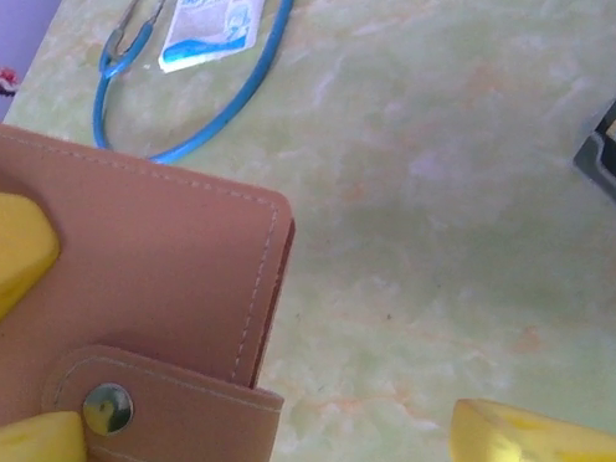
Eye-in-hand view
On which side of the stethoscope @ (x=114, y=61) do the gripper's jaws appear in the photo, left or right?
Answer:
Right
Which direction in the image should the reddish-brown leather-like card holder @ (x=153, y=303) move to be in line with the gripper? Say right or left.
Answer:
Right
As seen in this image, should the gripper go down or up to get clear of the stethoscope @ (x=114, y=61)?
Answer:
Down
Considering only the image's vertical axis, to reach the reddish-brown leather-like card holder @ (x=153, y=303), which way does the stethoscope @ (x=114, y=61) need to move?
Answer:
Down
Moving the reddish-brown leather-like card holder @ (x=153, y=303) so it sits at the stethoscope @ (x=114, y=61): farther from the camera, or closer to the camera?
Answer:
Farther
